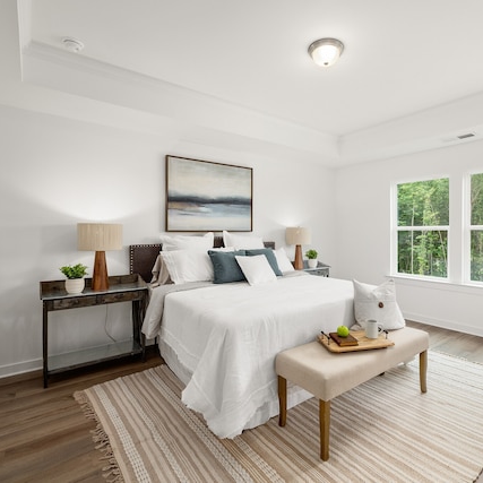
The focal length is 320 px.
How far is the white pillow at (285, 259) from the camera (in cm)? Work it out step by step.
Edge pixels: (278, 248), (288, 272)
Actual span ~ 32.3 cm
Span in the image = sqrt((288 - 278)**2 + (272 - 248)**2) = 26 px
Depth = focal length * actual span / span in the image = 320 * 32.3 / 26 = 397.5 cm
